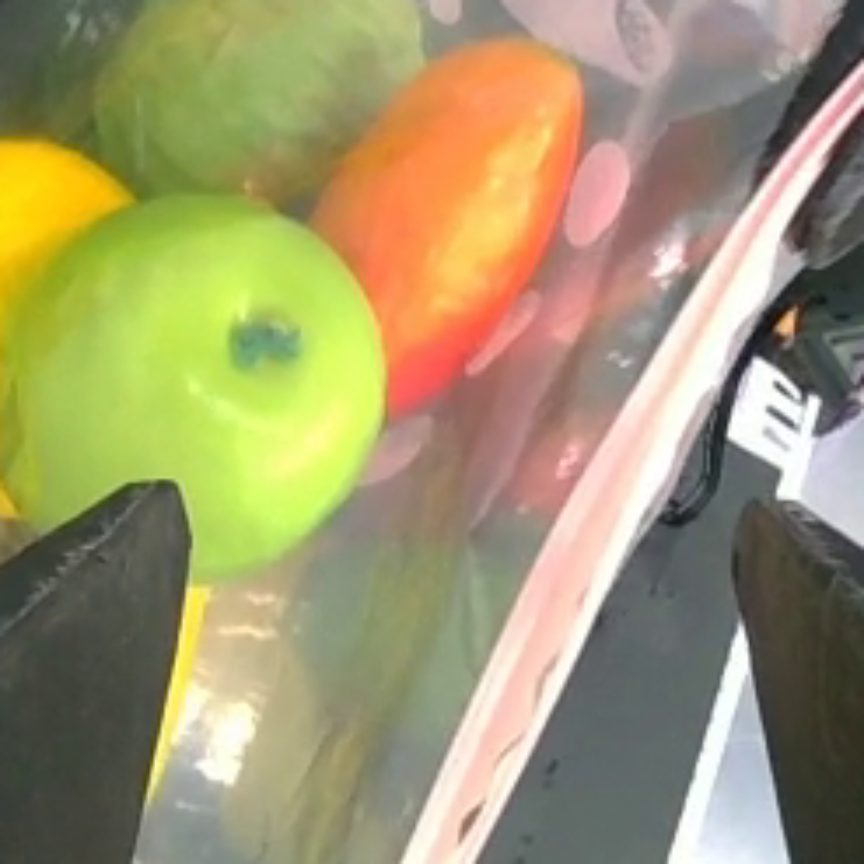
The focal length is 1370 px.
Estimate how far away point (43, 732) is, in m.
0.103
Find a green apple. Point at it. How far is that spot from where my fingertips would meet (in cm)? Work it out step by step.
Where the fingertips would meet: pixel (459, 529), depth ≈ 14.9 cm
Green apple: pixel (197, 341), depth ≈ 25.5 cm
Ahead = object depth - fingertip depth = 25.5 - 14.9 = 10.6 cm
Right of the fingertips ≈ -5.0 cm
Down from the fingertips ≈ -2.1 cm
Distance = √(ahead² + right² + down²) = √(10.6² + (-5.0)² + (-2.1)²) = 11.9 cm
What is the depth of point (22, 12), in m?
0.396
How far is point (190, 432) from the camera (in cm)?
25.4
